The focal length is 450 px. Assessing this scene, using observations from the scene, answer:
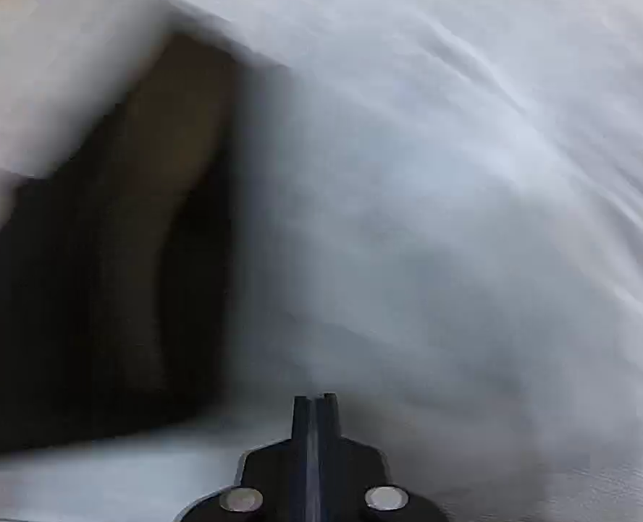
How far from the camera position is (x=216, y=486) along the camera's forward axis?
0.13 metres

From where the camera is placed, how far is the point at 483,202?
0.12 m

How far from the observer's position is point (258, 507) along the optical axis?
0.07 metres

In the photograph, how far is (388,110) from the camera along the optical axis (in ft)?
0.49

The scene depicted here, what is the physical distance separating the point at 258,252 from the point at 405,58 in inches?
3.58

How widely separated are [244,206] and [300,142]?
33 millimetres

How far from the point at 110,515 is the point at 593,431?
18.0 centimetres

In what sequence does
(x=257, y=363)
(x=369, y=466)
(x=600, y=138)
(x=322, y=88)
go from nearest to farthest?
(x=369, y=466) < (x=600, y=138) < (x=257, y=363) < (x=322, y=88)

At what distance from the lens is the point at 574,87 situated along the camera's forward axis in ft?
0.38

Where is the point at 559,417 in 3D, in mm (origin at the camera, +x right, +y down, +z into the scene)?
(58, 37, 93)

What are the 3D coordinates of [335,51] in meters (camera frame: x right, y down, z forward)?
(0.006, -0.090, 0.178)

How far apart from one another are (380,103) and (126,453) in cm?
16.7

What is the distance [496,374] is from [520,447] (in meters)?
0.02

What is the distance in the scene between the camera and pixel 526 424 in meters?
0.10

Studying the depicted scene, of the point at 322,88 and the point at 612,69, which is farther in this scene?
the point at 322,88

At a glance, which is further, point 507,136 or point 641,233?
point 507,136

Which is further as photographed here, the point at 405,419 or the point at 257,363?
the point at 257,363

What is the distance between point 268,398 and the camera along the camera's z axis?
13.5 cm

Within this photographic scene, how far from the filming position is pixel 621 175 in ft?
0.34

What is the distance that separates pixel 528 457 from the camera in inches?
3.67

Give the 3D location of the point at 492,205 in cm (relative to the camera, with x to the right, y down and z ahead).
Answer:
(4.8, -1.6, 12.0)

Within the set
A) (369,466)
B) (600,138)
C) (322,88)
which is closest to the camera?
(369,466)

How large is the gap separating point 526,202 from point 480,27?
0.240 feet
